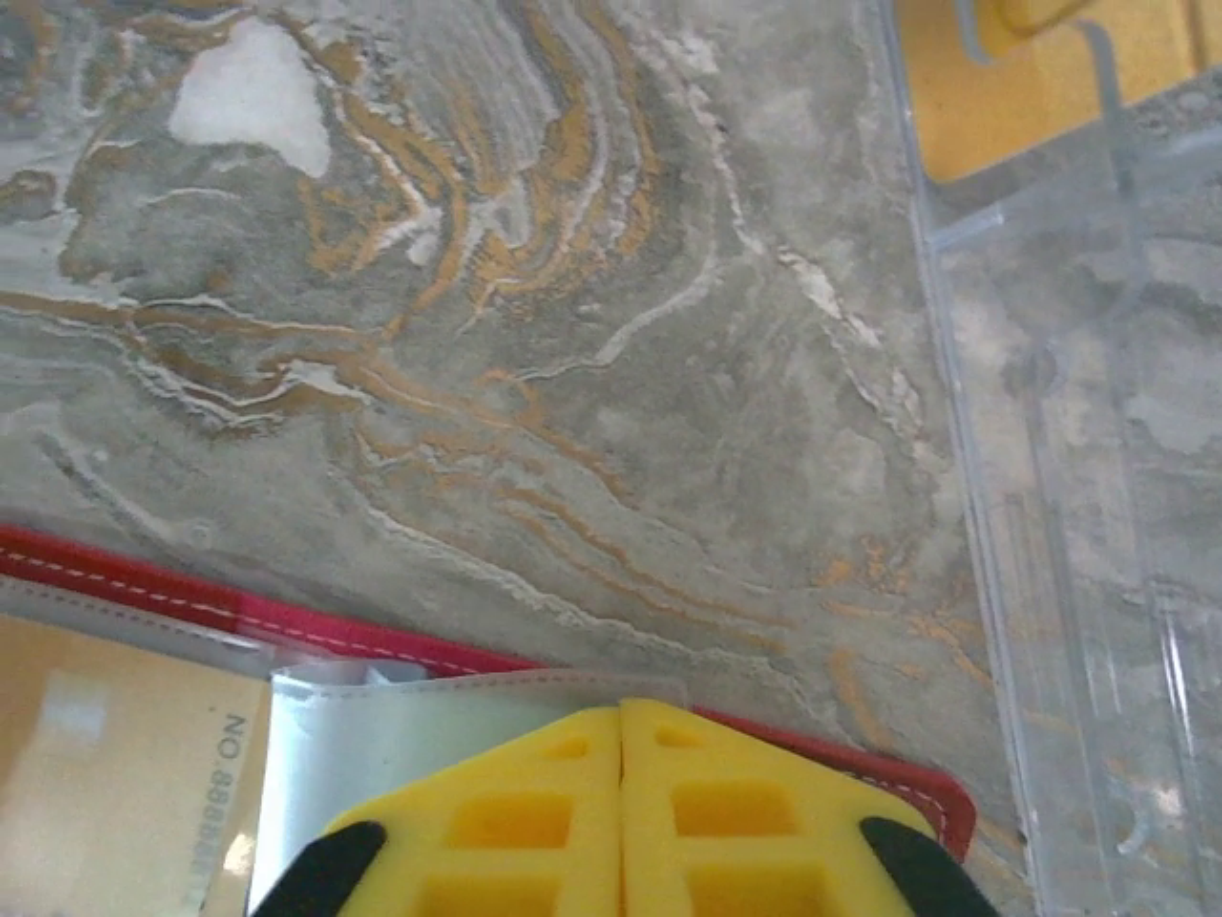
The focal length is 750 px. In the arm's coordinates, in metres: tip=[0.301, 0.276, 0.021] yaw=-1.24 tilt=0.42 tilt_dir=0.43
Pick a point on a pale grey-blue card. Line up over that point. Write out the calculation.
Pale grey-blue card: pixel (382, 736)
Going straight down, the gripper lands at: (623, 719)
Offset right in the image ≈ -0.032 m
Offset up in the image ≈ 0.000 m
Image right, in the arm's axes = (cos(yaw), sin(yaw)) = (cos(-1.24), sin(-1.24)) = (0.325, -0.946)
Image up, in the arm's axes = (-sin(yaw), cos(yaw)) = (0.946, 0.325)
Move = offset right × image right + offset up × image up = -0.032 × (0.325, -0.946) + 0.000 × (0.946, 0.325) = (-0.010, 0.030) m
New position = tip + move = (0.301, 0.276) + (-0.010, 0.030) = (0.291, 0.306) m
Length of the move = √((-0.010)² + 0.030²) = 0.032 m
Already lined up (within 0.02 m)? 0.032 ≥ 0.02, so no
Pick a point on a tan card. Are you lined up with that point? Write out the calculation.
Tan card: pixel (96, 765)
Going straight down, the gripper lands at: (623, 719)
Offset right in the image ≈ -0.067 m
Offset up in the image ≈ -0.002 m
Image right, in the arm's axes = (cos(yaw), sin(yaw)) = (cos(-1.24), sin(-1.24)) = (0.325, -0.946)
Image up, in the arm's axes = (-sin(yaw), cos(yaw)) = (0.946, 0.325)
Move = offset right × image right + offset up × image up = -0.067 × (0.325, -0.946) + (-0.002) × (0.946, 0.325) = (-0.024, 0.063) m
New position = tip + move = (0.301, 0.276) + (-0.024, 0.063) = (0.277, 0.339) m
Length of the move = √((-0.024)² + 0.063²) = 0.067 m
Lined up (within 0.02 m)? 0.067 ≥ 0.02, so no
